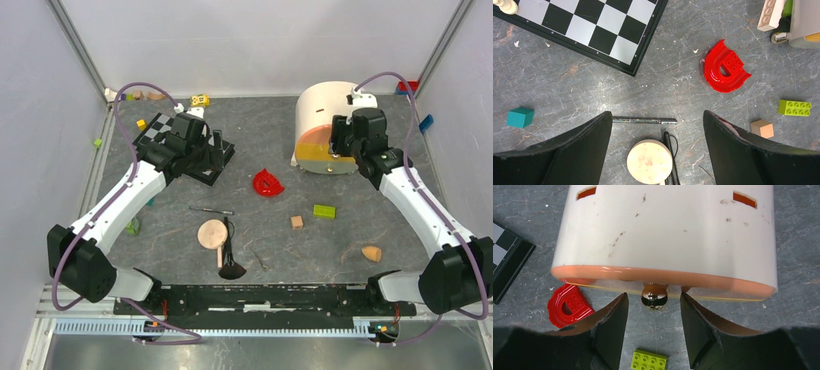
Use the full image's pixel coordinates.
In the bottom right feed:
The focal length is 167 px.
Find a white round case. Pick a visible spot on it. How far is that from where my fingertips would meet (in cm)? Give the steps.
Where the fingertips would meet: pixel (653, 296), depth ≈ 15.0 cm
White round case: pixel (666, 231), depth ≈ 10.1 cm
Forward = object depth - fingertip depth = 10.1 - 15.0 = -4.9 cm
Right of the fingertips ≈ 0.8 cm
Down from the fingertips ≈ -4.5 cm
Straight-line distance = sqrt(forward^2 + right^2 + down^2) = sqrt((-4.9)^2 + 0.8^2 + (-4.5)^2) = 6.7 cm
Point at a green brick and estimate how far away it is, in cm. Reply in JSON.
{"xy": [649, 360], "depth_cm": 31.4}
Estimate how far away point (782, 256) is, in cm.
33.9
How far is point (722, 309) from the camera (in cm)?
33.4
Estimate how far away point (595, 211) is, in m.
0.114
